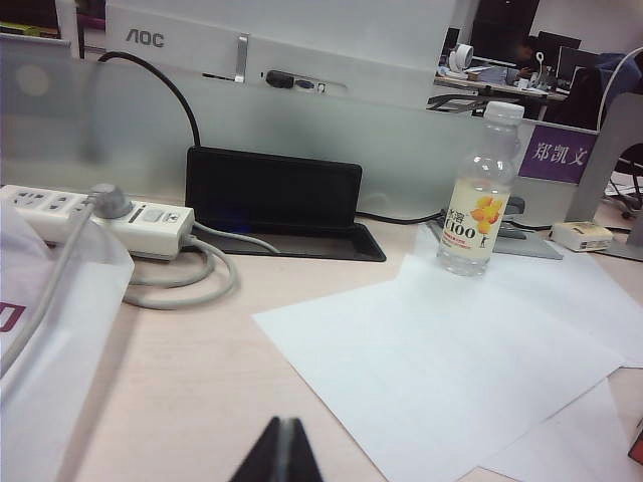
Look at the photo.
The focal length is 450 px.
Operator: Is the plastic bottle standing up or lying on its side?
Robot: The bottle is standing upright.
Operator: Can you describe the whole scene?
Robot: A light wood-coloured desk holds overlapping white sheets of paper, with a clear bottle with a yellow fruit label standing on them. A white power strip with a grey plug and cable is on the left, and a black object sits near the middle in front of a translucent partition. Behind the partition are the back of an AOC monitor and more office desks, and a purple name sign is on the right.
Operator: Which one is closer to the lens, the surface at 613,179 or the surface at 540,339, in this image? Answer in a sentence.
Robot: Depth-wise, of the surface at 613,179 and the surface at 540,339, the nearer is the surface at 540,339.
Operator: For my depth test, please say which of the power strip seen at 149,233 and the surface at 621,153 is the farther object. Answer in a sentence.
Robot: In terms of distance to the camera, between the power strip seen at 149,233 and the surface at 621,153 the larger belongs to the surface at 621,153.
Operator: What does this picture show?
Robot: It shows an office desk with sheets of white paper, a plastic drink bottle, a power strip and a black object by a low partition.
